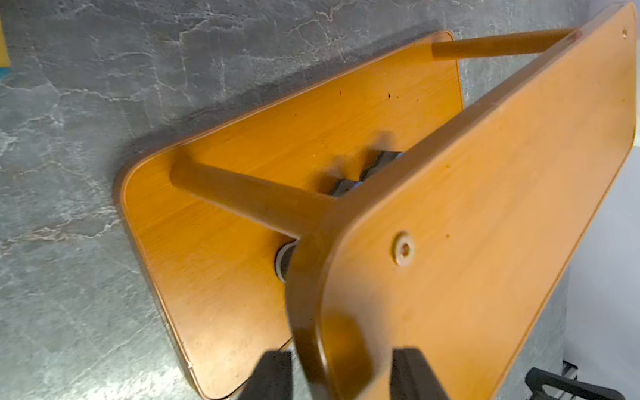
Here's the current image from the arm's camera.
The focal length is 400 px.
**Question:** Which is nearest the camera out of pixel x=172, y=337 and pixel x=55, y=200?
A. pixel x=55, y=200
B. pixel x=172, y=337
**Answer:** A. pixel x=55, y=200

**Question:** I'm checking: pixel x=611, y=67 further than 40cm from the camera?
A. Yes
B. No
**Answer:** B. No

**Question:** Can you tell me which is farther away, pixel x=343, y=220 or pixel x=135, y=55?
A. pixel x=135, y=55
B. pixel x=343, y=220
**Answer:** A. pixel x=135, y=55

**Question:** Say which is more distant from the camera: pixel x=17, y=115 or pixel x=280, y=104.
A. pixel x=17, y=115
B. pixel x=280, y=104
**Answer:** B. pixel x=280, y=104

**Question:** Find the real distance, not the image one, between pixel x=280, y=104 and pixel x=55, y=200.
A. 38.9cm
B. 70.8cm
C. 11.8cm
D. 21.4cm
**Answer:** C. 11.8cm

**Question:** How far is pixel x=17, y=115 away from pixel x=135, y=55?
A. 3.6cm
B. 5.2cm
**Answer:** B. 5.2cm

